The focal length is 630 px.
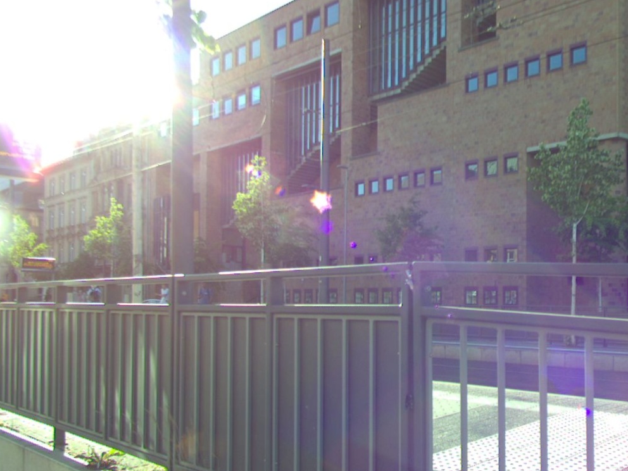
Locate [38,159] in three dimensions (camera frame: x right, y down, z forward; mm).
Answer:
(-3945, -1055, 10126)

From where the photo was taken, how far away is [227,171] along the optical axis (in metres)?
52.5

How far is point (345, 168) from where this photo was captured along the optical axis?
130 ft

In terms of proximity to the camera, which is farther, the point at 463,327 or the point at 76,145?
the point at 76,145

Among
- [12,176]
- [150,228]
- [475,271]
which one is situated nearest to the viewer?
[12,176]

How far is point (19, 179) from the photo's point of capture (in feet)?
33.1

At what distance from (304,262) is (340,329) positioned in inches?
743

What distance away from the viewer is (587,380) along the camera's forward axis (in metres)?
10.2

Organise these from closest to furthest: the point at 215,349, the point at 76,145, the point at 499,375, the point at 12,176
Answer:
the point at 12,176, the point at 499,375, the point at 215,349, the point at 76,145

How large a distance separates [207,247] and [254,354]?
36.1m

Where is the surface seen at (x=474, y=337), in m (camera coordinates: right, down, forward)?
(4.36, 2.68, 16.61)

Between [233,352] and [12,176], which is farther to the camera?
[233,352]

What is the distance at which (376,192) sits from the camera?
4067cm

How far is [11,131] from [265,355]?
828cm

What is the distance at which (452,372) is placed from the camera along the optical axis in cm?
1160

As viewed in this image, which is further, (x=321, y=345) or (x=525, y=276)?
(x=525, y=276)

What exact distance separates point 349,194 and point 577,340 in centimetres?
2616

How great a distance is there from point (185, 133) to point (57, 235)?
77344mm

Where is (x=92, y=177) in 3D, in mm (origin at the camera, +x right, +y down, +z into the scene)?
(-22123, -5565, 69472)

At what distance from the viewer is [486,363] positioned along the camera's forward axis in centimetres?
1296

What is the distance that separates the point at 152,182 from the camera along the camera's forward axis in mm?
59441

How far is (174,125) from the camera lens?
3.33 metres

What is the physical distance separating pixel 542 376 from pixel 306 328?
12034mm
